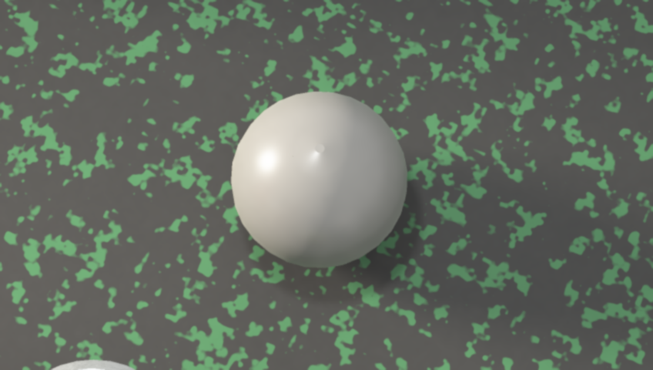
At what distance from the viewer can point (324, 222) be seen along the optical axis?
2.040ft

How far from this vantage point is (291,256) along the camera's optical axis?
0.638 meters

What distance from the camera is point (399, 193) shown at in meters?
0.638

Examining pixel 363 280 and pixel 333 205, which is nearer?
pixel 333 205

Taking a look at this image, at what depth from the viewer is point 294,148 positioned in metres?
0.621

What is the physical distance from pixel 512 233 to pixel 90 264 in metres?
0.181

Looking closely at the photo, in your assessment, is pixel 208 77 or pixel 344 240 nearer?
pixel 344 240

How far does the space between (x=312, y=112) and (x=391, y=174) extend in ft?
0.131

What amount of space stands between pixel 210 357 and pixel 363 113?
4.81 inches

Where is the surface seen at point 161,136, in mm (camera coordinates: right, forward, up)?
(-72, 698, 21)

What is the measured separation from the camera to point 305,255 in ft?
2.083

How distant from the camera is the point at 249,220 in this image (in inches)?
25.13

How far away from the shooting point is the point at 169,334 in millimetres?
669

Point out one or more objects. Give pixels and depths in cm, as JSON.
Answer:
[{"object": "ball", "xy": [319, 179], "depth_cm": 61.8}]

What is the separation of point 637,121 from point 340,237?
159 millimetres

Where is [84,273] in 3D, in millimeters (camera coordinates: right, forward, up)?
(-103, 677, -38)

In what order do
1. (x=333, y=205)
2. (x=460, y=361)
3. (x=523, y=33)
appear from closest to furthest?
1. (x=333, y=205)
2. (x=460, y=361)
3. (x=523, y=33)

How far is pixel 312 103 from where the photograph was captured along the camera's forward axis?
63.4cm
